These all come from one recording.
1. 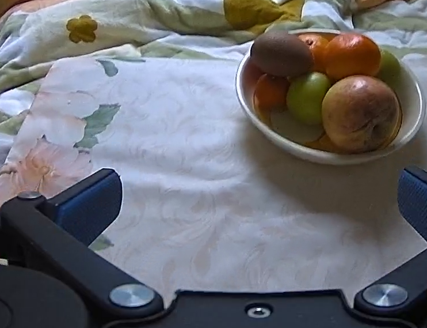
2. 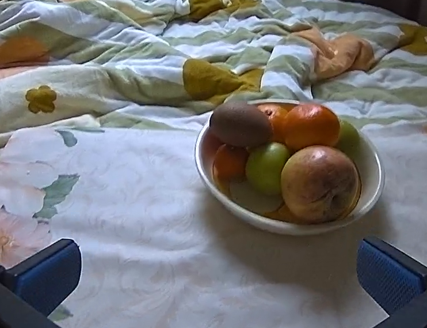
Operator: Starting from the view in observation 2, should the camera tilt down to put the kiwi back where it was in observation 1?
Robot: yes
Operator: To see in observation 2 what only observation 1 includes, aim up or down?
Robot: down
